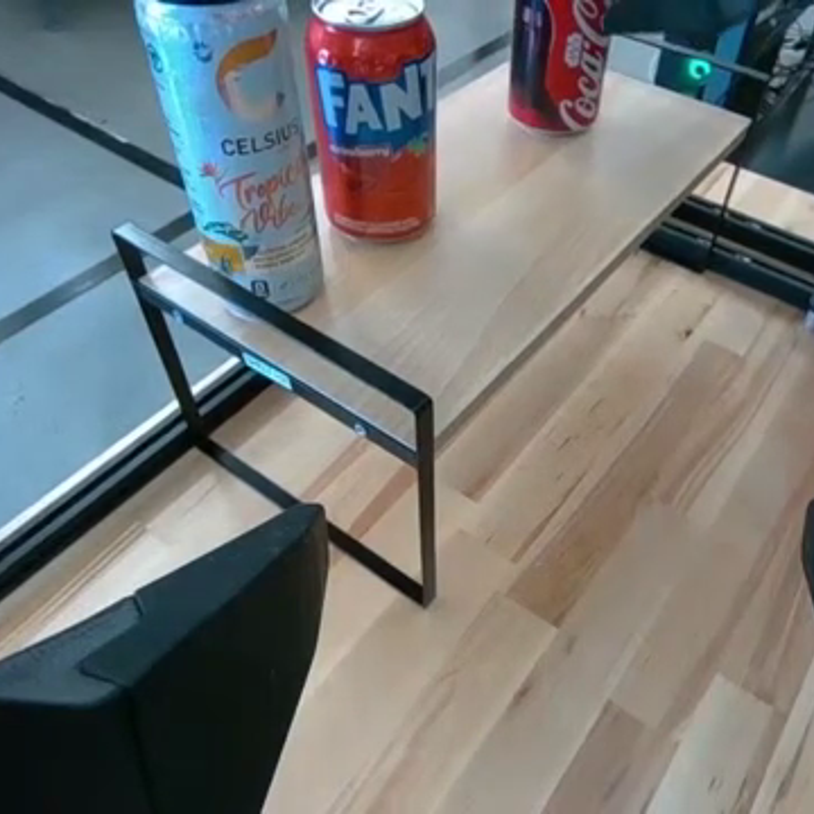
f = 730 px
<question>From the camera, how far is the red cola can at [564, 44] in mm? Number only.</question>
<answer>472</answer>
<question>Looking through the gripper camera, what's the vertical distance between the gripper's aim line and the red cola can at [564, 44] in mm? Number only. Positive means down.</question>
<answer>-119</answer>
